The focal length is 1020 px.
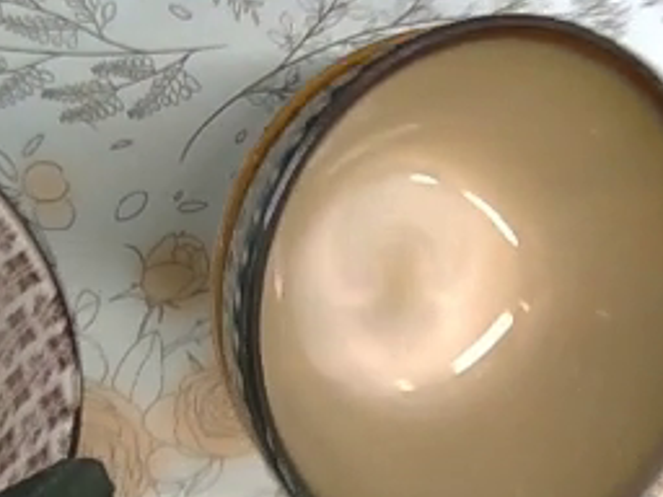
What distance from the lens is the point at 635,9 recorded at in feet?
0.95

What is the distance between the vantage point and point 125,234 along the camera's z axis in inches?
10.47

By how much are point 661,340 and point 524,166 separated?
0.05 meters

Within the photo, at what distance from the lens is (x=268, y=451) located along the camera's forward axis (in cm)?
18.0

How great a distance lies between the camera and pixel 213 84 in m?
0.27

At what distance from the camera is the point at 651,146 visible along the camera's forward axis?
0.21m

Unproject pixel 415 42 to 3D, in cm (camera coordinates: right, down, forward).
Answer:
(1.5, -3.5, 18.1)

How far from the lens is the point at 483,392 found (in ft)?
0.80

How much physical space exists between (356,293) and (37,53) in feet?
0.32

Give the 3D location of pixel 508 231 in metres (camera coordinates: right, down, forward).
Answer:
(0.043, -0.004, 0.244)

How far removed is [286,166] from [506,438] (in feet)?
0.31

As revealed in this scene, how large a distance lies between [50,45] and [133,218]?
0.05 meters

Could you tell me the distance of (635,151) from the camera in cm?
21.3

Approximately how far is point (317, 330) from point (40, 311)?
0.07m

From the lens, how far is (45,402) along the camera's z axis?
200mm

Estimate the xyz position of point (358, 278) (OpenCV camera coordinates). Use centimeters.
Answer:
(0.7, 0.8, 24.8)

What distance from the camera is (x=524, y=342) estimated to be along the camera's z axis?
0.799 ft
